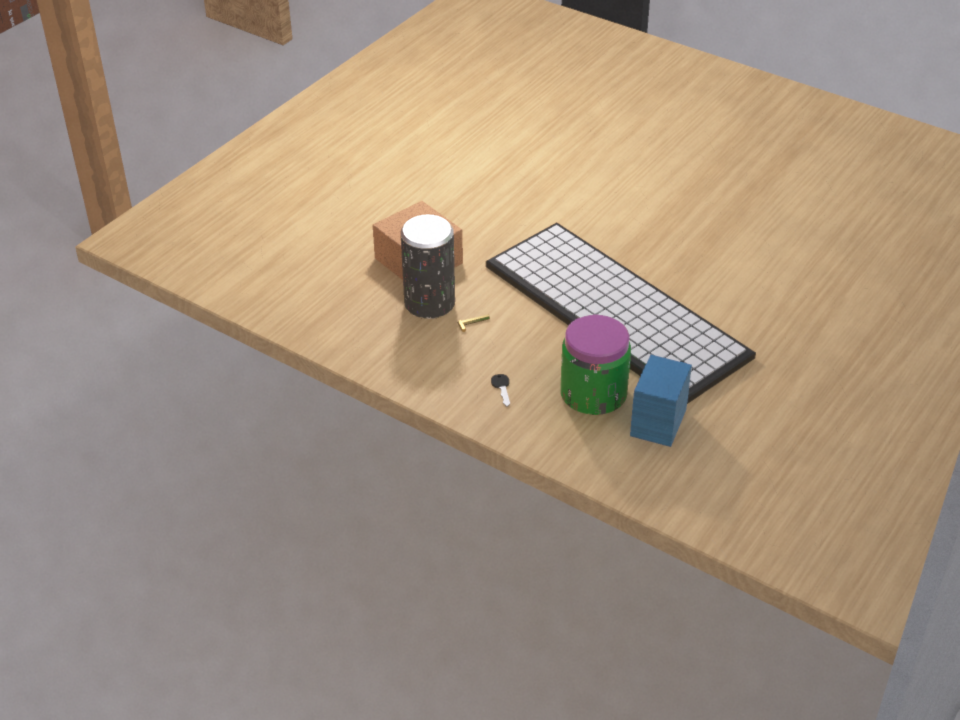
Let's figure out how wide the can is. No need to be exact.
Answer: Probably around 6 cm.
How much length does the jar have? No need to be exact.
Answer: It measures roughly 12 cm.
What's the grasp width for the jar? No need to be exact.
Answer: That'd be about 8 cm.
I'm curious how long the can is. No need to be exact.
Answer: Maybe 13 cm.
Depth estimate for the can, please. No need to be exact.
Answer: It's roughly 178 cm from the lens.
